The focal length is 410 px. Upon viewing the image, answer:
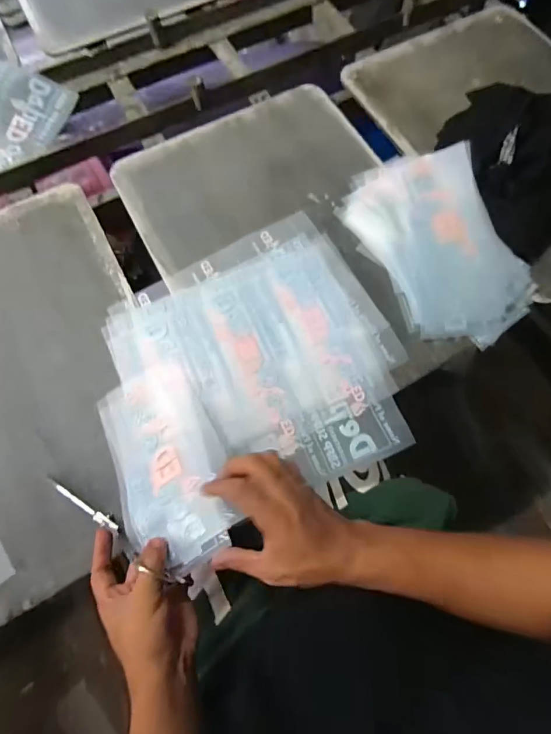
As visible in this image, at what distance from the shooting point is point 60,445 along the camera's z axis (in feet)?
1.79

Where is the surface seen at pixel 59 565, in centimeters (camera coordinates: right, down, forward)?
(-25.4, 23.4, 50.9)

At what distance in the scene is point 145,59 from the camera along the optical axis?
786mm

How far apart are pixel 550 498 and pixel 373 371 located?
1.10 metres

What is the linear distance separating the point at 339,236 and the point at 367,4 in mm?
699

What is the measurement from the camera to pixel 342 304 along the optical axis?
0.58 meters

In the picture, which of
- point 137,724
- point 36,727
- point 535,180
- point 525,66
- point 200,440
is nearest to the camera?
point 137,724

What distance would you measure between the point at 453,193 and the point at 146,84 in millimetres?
650

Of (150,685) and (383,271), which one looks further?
(383,271)

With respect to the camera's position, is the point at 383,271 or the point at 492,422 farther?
the point at 492,422

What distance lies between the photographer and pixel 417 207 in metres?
0.58

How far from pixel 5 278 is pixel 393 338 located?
1.971 feet

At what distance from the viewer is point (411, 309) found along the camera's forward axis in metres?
0.56

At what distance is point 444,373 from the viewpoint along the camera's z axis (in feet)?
4.02

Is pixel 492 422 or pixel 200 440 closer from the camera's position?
pixel 200 440

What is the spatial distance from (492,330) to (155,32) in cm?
83.7

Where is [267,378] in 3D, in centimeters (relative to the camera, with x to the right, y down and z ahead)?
(-0.9, 1.5, 55.7)

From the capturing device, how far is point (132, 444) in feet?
1.71

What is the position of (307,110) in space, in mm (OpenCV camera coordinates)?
(58, -456, 690)

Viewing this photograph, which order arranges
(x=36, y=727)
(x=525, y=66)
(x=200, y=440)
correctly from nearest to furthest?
(x=200, y=440), (x=525, y=66), (x=36, y=727)

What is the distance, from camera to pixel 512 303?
559 millimetres

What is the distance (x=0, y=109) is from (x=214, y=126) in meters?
0.40

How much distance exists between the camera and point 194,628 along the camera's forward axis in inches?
16.53
